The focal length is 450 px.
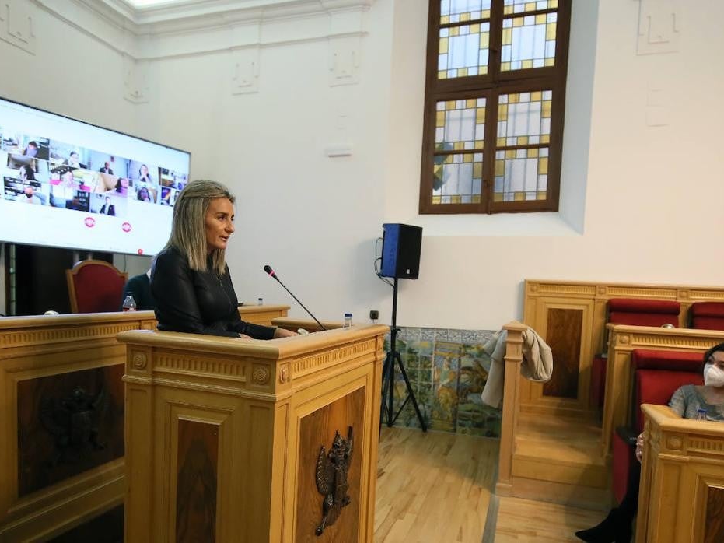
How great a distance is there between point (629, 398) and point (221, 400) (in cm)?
238

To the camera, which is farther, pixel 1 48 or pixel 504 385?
pixel 1 48

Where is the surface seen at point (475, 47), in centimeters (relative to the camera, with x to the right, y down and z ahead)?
(109, -214, 424)

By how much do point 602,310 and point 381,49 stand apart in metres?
3.03

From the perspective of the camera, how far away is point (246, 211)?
4.65 m

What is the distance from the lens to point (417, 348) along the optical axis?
13.4 feet

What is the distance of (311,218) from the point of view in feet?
14.5

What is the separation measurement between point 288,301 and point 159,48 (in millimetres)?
3081

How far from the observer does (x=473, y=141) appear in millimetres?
4276

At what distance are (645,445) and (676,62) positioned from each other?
3.26 metres

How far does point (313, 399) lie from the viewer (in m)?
1.36

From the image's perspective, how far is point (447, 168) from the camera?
171 inches

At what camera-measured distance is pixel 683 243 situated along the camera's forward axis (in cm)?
349

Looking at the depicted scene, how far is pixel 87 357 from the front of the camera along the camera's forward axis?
2.14 meters

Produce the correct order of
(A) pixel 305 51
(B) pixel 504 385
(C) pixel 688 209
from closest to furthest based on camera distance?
(B) pixel 504 385 → (C) pixel 688 209 → (A) pixel 305 51

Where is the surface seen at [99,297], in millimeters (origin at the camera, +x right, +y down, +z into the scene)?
(-1981, 196, 3459)

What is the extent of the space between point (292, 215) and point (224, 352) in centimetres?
337

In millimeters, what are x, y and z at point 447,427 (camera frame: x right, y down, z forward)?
(767, 1391, 3975)

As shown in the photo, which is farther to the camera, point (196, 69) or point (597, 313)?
point (196, 69)

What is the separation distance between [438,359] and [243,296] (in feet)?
6.96

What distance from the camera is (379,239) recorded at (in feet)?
13.7

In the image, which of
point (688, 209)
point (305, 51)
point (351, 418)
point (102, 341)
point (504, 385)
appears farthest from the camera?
point (305, 51)

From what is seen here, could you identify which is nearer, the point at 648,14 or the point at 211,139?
the point at 648,14
